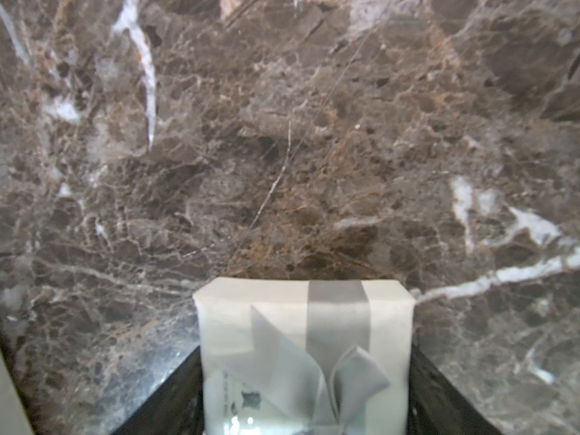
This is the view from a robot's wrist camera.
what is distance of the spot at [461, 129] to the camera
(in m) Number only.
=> 0.089
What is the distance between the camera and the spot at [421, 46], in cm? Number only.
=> 8.8
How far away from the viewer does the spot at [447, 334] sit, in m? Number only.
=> 0.094
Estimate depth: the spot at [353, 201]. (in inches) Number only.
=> 3.7
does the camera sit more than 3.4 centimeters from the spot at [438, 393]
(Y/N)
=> Y
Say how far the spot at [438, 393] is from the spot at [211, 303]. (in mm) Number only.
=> 71
